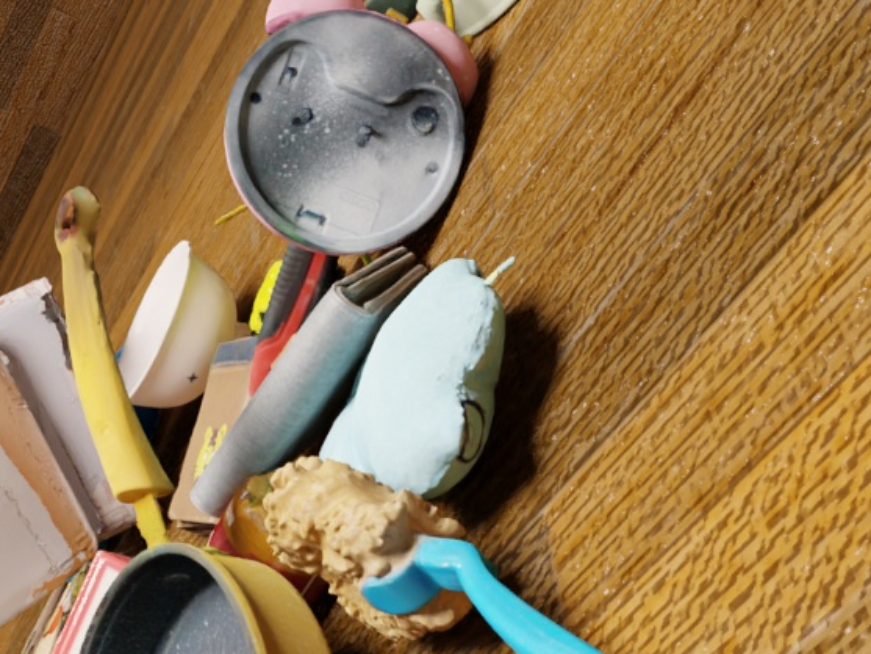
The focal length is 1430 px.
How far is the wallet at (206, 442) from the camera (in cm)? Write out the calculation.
Endpoints: (240, 337), (191, 527)
Physical size ≈ 11.6 cm
Size in the image = √((240 − 191)² + (527 − 337)²) = 196 px
Depth = focal length × physical size / size in the image = 1430 × 11.6 / 196 = 84.6 cm
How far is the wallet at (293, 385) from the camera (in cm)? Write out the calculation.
Endpoints: (406, 248), (207, 524)
Physical size ≈ 16.1 cm
Size in the image = √((406 − 207)² + (524 − 248)²) = 340 px
Depth = focal length × physical size / size in the image = 1430 × 16.1 / 340 = 67.7 cm
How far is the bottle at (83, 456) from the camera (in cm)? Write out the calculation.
Endpoints: (34, 328), (120, 552)
Physical size ≈ 18.4 cm
Size in the image = √((120 − 34)² + (552 − 328)²) = 240 px
Depth = focal length × physical size / size in the image = 1430 × 18.4 / 240 = 109.6 cm
